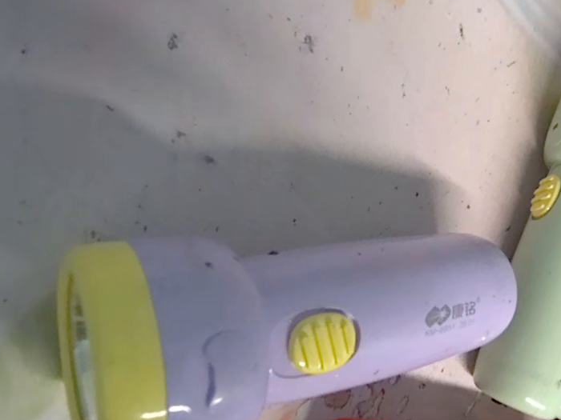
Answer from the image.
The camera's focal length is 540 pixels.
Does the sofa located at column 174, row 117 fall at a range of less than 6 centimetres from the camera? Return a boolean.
not in the image
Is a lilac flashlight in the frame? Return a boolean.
true
